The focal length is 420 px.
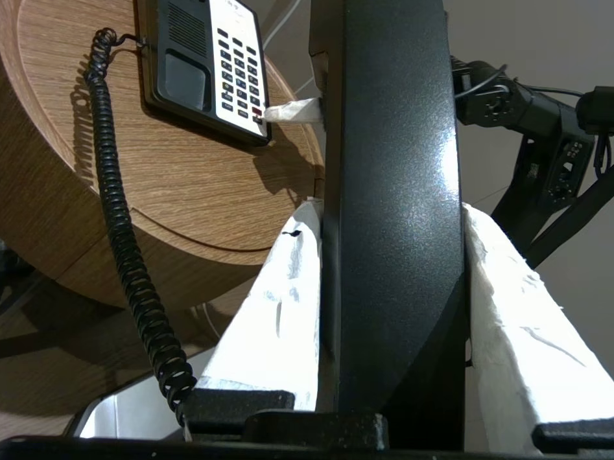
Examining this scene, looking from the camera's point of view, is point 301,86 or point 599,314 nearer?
point 599,314

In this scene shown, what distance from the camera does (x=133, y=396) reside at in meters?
0.646

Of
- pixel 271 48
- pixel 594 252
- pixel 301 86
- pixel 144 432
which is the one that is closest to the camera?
pixel 144 432

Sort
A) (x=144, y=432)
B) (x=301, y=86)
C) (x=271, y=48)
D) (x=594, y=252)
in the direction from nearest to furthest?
(x=144, y=432) < (x=594, y=252) < (x=271, y=48) < (x=301, y=86)

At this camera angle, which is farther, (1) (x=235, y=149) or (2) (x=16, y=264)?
(2) (x=16, y=264)

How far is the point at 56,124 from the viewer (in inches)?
14.73

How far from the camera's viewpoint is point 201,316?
1078 millimetres

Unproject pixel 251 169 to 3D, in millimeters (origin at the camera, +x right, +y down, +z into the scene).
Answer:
(-69, -77, 547)

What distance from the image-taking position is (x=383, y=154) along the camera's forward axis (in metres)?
0.104

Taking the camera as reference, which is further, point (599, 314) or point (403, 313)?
point (599, 314)

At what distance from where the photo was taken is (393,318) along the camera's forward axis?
9.2cm

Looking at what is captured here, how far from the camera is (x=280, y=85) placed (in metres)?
0.670

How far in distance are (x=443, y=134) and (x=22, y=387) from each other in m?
0.901

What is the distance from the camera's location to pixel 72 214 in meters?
0.390

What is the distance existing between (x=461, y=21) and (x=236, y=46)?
0.628 metres

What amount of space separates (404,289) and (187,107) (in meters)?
0.417

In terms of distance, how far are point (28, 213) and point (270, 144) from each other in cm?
29.4

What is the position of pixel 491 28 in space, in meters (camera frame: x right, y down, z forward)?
(0.405, -0.443, 0.886)

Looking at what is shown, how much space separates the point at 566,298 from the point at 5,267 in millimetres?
1127

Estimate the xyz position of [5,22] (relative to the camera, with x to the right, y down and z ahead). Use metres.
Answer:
(-0.252, -0.175, 0.384)

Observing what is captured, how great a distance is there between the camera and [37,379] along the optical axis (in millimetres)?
794

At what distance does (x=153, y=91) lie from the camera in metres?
0.439

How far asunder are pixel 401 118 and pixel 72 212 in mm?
363
